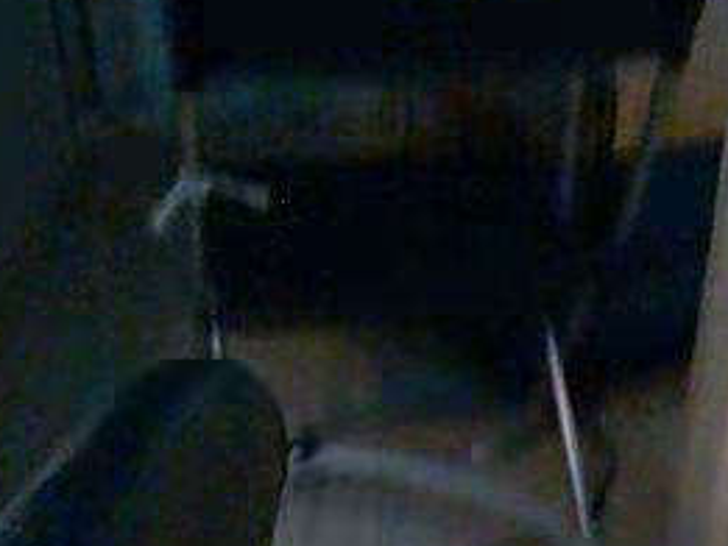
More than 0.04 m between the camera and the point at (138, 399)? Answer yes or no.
yes
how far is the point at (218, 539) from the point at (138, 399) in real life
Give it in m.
approximately 0.013 m
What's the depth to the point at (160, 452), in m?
approximately 0.084 m
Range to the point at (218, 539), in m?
approximately 0.092 m
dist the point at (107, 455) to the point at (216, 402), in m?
approximately 0.015 m
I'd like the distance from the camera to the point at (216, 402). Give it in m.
approximately 0.095 m
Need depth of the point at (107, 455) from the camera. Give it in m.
approximately 0.081 m
